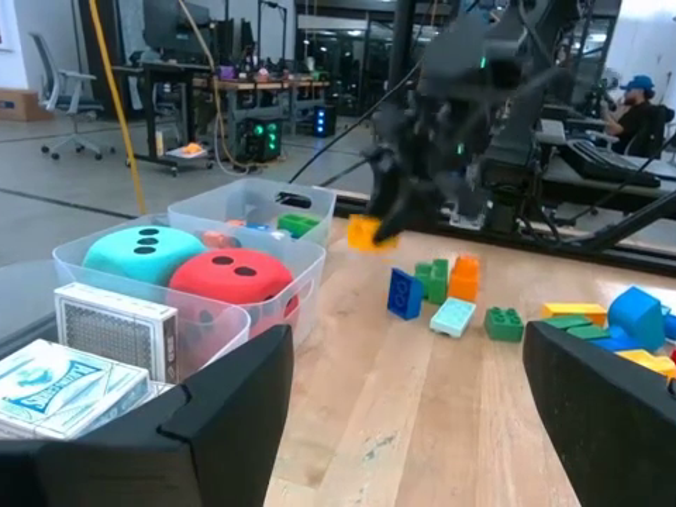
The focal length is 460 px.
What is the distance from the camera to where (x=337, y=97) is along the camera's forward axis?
425.9cm

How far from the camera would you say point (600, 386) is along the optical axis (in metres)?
0.074

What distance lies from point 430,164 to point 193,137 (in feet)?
11.933

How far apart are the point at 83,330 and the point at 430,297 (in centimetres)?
35.5

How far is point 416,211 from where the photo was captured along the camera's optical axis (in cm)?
48.8

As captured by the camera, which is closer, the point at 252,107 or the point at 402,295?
the point at 402,295

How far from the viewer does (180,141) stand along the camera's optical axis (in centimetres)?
382.2

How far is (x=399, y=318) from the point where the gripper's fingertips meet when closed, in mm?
397

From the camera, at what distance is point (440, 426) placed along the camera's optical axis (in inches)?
13.84

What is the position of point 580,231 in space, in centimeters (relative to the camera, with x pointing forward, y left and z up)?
(77.6, -42.7, 3.8)

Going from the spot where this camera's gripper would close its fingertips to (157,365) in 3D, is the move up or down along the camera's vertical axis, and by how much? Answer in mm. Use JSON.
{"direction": "down", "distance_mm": 61}

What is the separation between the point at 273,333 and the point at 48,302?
0.422m

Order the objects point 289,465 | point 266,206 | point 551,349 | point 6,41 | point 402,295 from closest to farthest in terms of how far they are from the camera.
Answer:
point 551,349 → point 289,465 → point 402,295 → point 266,206 → point 6,41

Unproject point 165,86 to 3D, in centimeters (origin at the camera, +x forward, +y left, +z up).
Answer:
(366.9, 135.6, 131.5)

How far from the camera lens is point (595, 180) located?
3.204ft

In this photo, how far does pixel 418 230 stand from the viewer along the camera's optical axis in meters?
0.765

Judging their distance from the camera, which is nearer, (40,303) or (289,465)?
(289,465)

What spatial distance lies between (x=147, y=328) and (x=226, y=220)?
0.295m

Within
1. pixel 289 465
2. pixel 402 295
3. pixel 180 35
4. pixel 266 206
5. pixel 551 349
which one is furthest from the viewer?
pixel 180 35

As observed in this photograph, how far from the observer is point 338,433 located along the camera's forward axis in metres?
0.337

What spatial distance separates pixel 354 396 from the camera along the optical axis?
0.377m

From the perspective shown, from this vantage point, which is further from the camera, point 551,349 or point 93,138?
point 93,138

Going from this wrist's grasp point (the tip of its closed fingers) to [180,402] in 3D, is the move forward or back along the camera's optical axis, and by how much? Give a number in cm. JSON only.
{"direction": "back", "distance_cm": 4.0}

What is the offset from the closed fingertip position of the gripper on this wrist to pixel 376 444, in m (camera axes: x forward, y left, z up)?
(0.220, -0.012, -0.119)

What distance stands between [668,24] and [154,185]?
4522 millimetres

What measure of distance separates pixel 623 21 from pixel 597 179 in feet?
13.493

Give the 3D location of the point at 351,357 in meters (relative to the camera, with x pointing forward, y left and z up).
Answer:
(0.427, -0.013, -0.097)
